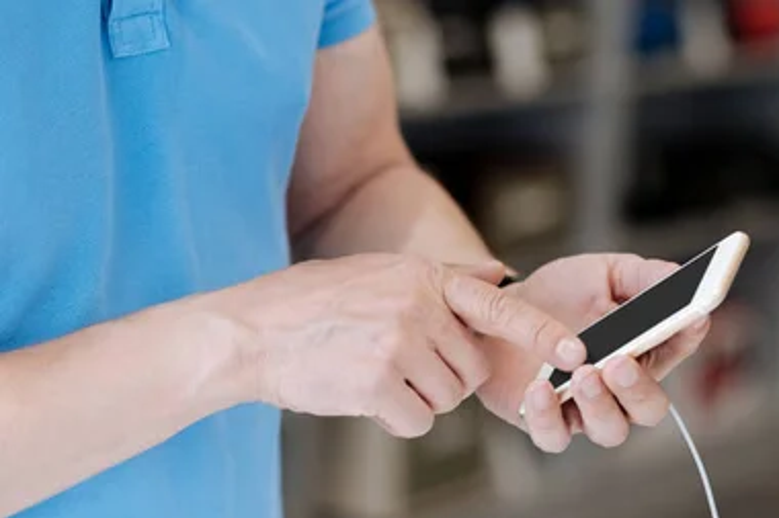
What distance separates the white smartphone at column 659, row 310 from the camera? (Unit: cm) Maybe 124 centimeters.
